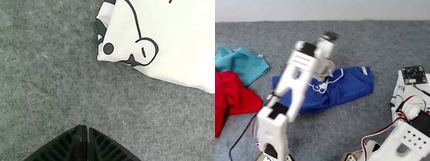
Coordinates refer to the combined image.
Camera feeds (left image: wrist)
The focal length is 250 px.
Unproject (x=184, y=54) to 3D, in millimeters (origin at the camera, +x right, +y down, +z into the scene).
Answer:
(76, -25, 249)

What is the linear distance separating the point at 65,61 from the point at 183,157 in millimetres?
176

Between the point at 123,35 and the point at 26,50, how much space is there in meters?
0.094

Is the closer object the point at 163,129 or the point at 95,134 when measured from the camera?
the point at 95,134

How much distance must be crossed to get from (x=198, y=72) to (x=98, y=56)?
0.102 m

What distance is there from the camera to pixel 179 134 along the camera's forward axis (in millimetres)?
290

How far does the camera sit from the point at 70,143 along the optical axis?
12.1 centimetres

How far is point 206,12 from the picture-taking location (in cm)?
25.4

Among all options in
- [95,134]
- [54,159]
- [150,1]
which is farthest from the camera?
[150,1]

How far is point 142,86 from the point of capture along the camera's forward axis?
0.274 meters

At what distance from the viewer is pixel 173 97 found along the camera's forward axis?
28.5 cm

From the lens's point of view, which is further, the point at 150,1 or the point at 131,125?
the point at 131,125

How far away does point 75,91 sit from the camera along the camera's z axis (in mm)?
256

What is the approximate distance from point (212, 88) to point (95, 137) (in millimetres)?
177

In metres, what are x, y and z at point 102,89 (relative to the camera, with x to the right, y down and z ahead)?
(-0.005, 0.009, 0.263)

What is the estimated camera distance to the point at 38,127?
0.820 feet

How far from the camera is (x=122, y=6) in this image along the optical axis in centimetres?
23.7

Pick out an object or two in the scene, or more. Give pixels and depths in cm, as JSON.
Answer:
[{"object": "folded white shirt", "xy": [184, 20], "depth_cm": 24.9}]
